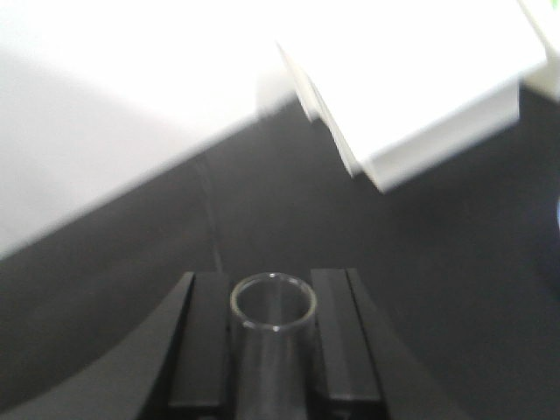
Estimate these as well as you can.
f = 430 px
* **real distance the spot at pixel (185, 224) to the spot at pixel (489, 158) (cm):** 33.3
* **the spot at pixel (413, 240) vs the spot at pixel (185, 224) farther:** spot at pixel (185, 224)
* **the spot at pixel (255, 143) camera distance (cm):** 60.2
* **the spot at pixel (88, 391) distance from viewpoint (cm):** 6.6
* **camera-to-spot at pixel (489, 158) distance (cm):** 37.5
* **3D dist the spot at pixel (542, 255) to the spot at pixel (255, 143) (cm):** 38.8
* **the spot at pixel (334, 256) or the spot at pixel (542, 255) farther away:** spot at pixel (334, 256)
